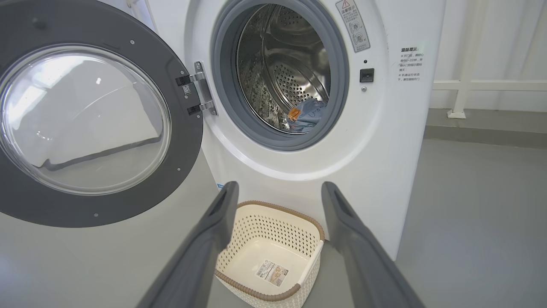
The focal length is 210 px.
What's the as-the-crow-flies distance from the white rail near column 491, row 85 to point column 97, row 31? I need it in millimetres.
My estimate is 1238 millimeters.
Which is further into the scene, point column 131, row 285 or the white rail near column 491, row 85?
The farther one is the white rail near column 491, row 85.
Who's closer to the camera, point column 414, row 82 or point column 336, row 58?
Going with point column 414, row 82.
Tell me the depth offset from point column 387, row 49 to point column 256, row 191. I need it in millimetres.
Something like 336 millimeters.
the depth at point column 458, row 147? I need it in millimetres.
I'd estimate 867 millimeters.
